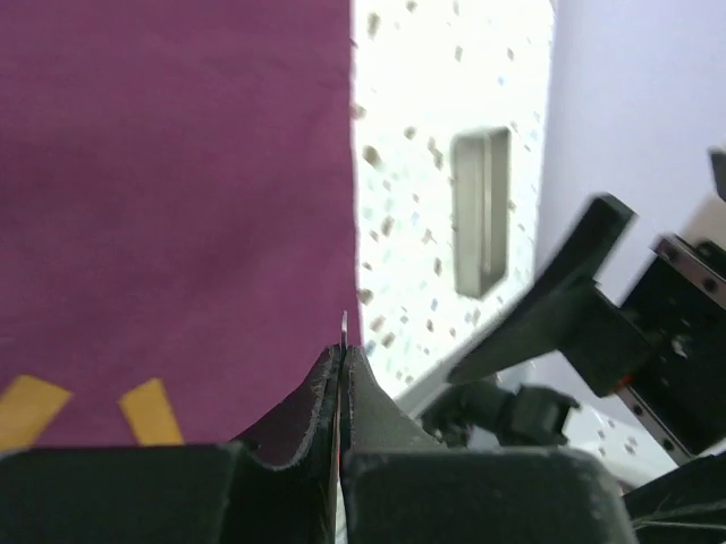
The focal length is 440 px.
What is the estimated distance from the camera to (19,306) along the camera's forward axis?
206 mm

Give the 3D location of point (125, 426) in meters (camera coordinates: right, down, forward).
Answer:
(-0.143, 0.088, 0.256)

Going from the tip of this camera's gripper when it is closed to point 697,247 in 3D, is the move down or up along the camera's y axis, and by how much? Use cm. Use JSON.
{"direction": "up", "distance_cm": 3.7}

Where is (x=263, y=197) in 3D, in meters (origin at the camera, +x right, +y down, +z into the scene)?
(-0.073, -0.053, 0.301)

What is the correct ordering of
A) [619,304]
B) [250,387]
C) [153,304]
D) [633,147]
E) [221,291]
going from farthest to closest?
[633,147] → [250,387] → [221,291] → [153,304] → [619,304]

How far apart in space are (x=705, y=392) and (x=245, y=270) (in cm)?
26.4

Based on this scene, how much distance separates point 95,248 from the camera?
8.90 inches

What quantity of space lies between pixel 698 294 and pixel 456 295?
370 millimetres

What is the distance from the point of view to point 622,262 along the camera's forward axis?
2.341 feet

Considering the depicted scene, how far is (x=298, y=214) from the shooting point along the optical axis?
0.327m

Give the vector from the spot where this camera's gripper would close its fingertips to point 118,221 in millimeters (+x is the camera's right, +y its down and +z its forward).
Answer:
(-125, -53, 84)

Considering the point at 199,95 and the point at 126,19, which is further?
the point at 199,95

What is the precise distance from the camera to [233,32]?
261 mm

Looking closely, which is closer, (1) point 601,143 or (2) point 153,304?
(2) point 153,304

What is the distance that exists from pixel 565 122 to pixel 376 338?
499 mm

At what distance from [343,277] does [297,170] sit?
10.1 cm

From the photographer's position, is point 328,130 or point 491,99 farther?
point 491,99

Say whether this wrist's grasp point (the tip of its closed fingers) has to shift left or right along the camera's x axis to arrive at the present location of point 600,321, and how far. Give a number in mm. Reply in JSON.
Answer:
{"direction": "right", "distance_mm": 131}

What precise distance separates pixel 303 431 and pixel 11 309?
200 millimetres

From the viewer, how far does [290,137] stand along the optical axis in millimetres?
308

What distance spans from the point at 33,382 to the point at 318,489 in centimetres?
22.7

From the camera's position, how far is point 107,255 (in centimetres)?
23.1

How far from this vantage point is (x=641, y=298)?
8.74 inches

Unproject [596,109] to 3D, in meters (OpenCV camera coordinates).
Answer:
(0.342, -0.252, 0.664)

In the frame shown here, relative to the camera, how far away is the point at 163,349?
26.6 centimetres

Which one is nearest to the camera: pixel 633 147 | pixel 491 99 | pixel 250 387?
pixel 250 387

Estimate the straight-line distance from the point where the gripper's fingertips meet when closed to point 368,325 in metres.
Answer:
0.281
